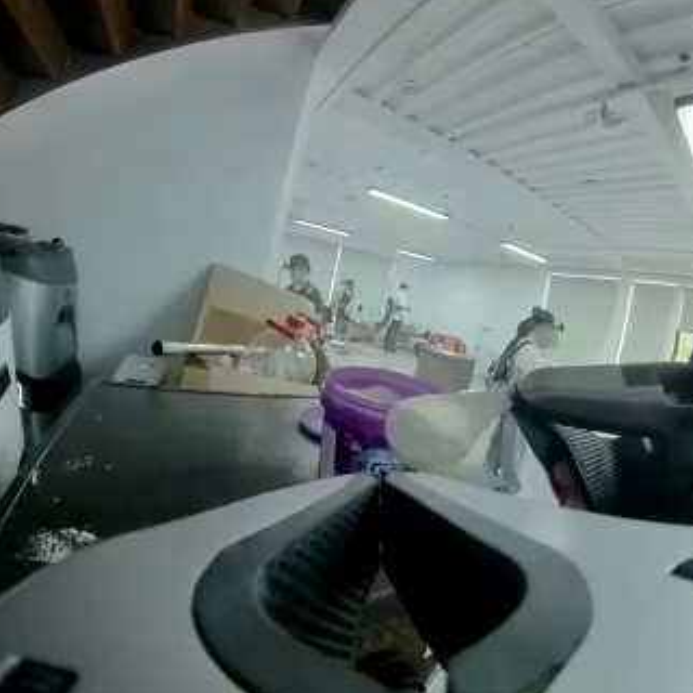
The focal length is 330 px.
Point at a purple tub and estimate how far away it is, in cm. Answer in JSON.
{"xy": [347, 440], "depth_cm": 35.7}
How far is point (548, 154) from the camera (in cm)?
251.7
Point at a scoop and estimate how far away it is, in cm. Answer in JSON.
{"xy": [429, 432], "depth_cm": 16.9}
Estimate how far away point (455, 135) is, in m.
2.600
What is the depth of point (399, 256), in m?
5.804
